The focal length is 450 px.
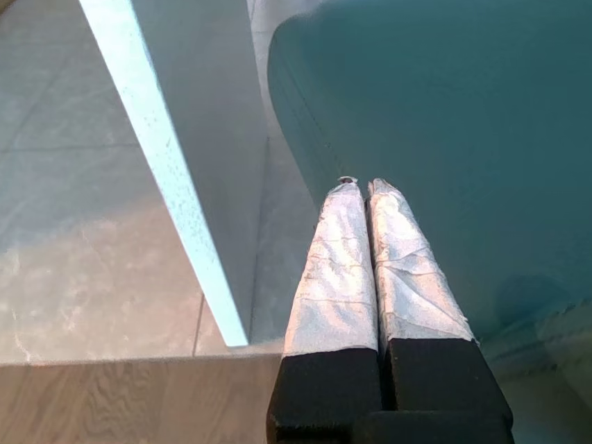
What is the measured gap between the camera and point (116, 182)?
1.160 meters

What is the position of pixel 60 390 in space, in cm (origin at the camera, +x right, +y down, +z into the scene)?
(-41.1, 29.7, 81.4)

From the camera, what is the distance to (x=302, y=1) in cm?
175.2

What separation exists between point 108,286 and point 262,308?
32.7 cm

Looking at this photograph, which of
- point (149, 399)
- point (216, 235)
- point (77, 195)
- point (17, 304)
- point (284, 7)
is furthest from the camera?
point (284, 7)

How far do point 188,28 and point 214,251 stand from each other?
282 millimetres

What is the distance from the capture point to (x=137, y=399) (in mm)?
792

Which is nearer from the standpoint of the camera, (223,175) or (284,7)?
(223,175)

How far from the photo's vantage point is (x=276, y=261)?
962 mm

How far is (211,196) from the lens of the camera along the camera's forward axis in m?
0.608

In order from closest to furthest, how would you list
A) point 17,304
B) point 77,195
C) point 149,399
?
point 149,399 < point 17,304 < point 77,195

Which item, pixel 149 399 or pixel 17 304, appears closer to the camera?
pixel 149 399

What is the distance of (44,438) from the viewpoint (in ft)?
2.502

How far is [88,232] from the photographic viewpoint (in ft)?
3.460

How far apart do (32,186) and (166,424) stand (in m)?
0.738

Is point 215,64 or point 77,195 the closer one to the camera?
point 215,64

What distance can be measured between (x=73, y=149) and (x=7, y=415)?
2.339ft

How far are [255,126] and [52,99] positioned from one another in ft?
2.626

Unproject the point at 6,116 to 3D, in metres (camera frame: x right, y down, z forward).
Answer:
(-0.856, -0.315, 1.384)

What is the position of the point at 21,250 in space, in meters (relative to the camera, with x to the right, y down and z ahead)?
(-0.604, 0.062, 1.032)

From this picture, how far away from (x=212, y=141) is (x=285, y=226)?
431 millimetres

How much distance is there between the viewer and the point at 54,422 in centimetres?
78.0

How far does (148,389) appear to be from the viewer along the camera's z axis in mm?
801
